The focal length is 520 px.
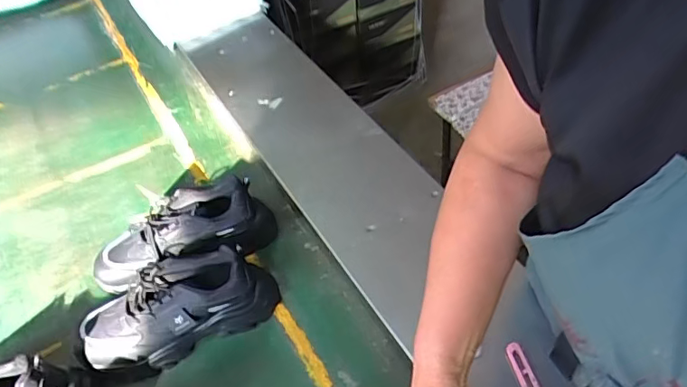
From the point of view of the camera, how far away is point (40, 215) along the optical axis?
103.1 cm

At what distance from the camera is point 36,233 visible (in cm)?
101.7

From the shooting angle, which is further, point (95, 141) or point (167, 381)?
point (95, 141)

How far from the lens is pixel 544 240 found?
1.107 ft

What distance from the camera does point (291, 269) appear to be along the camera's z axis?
2.880 ft

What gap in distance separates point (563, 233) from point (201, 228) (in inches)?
24.83

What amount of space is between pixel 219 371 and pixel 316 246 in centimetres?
25.8

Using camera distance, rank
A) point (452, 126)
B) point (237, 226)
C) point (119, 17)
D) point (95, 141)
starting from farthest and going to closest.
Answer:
1. point (119, 17)
2. point (452, 126)
3. point (95, 141)
4. point (237, 226)

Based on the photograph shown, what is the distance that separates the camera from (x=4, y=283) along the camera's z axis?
917 millimetres

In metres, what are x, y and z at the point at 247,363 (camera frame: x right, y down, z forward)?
(-0.146, 0.258, 0.785)

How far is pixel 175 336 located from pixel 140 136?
61.1cm

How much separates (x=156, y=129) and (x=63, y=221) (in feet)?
0.99

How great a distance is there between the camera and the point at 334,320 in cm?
80.6

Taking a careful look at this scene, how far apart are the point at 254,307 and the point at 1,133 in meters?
0.83

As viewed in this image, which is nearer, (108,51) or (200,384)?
(200,384)

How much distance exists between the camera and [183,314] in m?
0.74

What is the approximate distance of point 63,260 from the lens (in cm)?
94.9

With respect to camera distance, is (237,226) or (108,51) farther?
(108,51)

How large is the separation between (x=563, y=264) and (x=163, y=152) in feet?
3.02

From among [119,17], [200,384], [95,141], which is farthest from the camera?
[119,17]

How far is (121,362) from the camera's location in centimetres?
75.5

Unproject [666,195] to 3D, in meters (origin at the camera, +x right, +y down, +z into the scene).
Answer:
(0.166, 0.001, 0.265)

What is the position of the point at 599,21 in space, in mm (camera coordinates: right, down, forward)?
(133, -89, 267)
